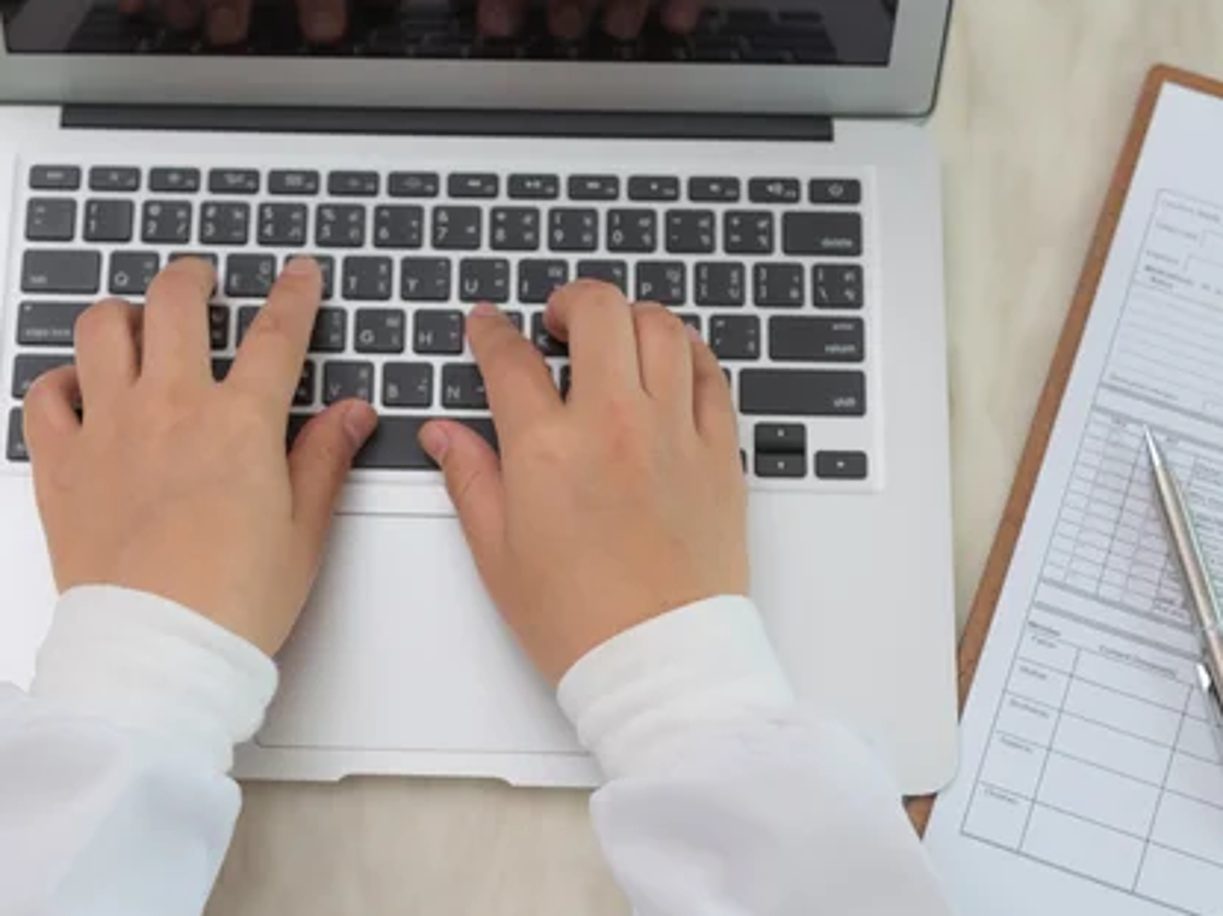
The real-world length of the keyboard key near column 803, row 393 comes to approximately 1.6 inches.
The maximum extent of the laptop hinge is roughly 9.9 inches.
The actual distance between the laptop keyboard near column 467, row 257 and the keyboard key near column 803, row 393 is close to 4.6 inches.
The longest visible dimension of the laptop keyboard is 10.8 inches.
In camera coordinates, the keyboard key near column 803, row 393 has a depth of 32.8 inches.
